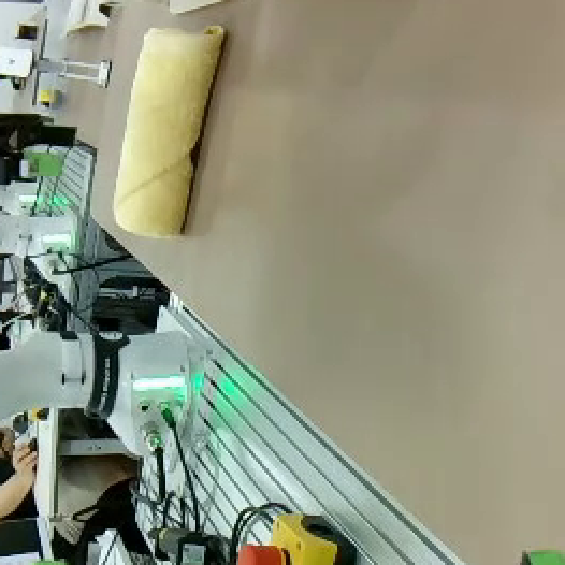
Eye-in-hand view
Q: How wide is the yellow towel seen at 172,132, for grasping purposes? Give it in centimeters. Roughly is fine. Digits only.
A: 8
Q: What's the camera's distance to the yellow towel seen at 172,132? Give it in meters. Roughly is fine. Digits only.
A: 0.73
